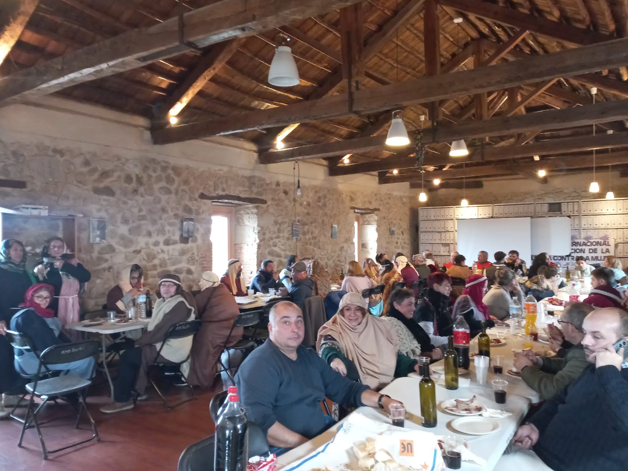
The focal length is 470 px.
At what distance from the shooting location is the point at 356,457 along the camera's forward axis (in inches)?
62.7

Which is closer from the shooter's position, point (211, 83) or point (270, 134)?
point (211, 83)

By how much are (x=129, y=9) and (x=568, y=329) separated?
15.9ft

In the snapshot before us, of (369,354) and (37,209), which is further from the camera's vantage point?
(37,209)

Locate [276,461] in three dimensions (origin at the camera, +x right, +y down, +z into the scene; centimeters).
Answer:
(-13, 76, 158)

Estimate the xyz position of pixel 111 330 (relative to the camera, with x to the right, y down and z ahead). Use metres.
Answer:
(-1.82, 0.86, 4.25)

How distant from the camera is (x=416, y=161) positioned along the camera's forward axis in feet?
28.1

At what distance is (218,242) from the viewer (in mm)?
8061

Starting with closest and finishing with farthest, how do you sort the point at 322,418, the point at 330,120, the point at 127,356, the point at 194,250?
the point at 322,418, the point at 127,356, the point at 194,250, the point at 330,120

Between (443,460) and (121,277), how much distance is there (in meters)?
4.92

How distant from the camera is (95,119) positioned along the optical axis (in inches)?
225

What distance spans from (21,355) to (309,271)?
395 cm

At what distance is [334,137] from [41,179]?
5522 mm

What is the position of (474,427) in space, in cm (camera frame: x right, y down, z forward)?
(65, 79, 193)

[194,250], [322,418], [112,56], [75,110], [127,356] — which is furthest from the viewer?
[194,250]

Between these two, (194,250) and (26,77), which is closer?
(26,77)

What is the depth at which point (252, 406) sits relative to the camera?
1.99 meters

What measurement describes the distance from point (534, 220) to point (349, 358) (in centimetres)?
1039

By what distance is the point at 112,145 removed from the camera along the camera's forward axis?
19.4ft

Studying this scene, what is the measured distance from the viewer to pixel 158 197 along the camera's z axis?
648cm

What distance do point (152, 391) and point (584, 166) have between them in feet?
31.5

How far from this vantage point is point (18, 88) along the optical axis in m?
4.19

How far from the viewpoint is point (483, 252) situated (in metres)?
9.35
